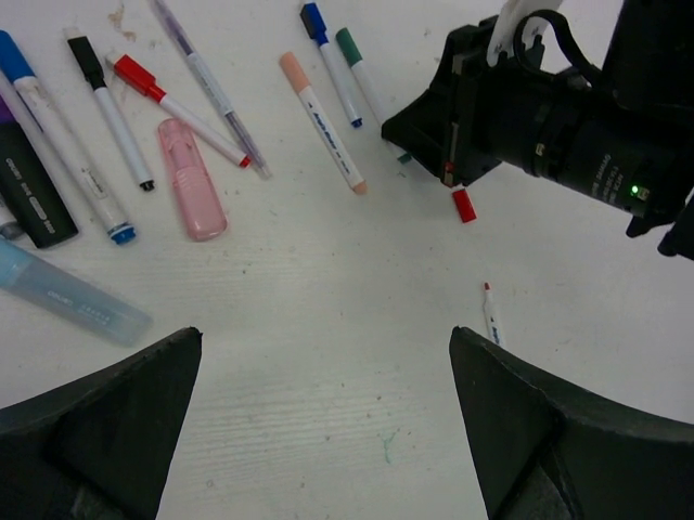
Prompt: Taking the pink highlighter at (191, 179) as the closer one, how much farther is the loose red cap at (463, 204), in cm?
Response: 9.8 centimetres.

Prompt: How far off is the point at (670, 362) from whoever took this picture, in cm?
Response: 49.1 centimetres.

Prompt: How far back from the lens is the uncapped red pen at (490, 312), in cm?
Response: 38.7 centimetres.

